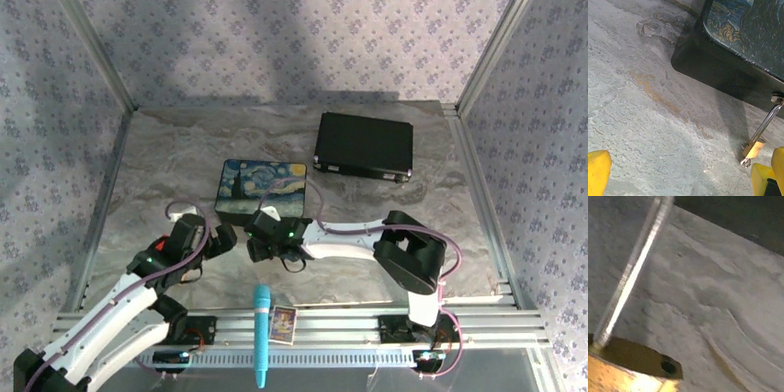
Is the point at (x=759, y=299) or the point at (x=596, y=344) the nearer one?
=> The point at (x=596, y=344)
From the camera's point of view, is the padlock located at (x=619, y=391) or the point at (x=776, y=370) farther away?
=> The point at (x=776, y=370)
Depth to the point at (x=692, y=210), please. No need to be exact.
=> 121 mm
